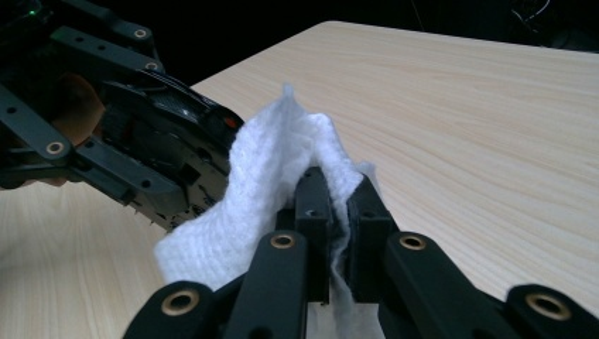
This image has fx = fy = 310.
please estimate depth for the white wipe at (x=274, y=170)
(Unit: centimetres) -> 9.0cm
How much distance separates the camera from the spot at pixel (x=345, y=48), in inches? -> 19.1in
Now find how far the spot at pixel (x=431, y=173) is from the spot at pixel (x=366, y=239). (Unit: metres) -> 0.200m
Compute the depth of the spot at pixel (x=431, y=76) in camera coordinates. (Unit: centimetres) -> 36.4cm
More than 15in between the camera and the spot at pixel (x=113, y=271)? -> no
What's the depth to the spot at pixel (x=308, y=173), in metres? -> 0.097m
